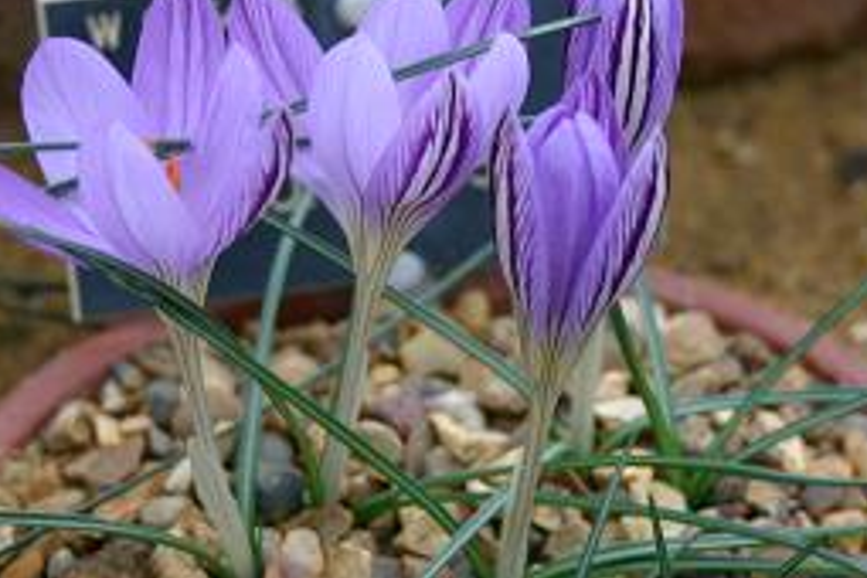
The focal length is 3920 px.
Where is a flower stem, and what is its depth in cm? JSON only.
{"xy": [212, 464], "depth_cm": 78.8}
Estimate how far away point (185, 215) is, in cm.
72.0
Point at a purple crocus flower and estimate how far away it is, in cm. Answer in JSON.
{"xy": [147, 178], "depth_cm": 70.9}
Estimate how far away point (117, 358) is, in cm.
90.6
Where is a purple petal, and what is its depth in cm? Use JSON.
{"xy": [515, 212], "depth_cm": 71.2}
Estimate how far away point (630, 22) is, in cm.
74.6
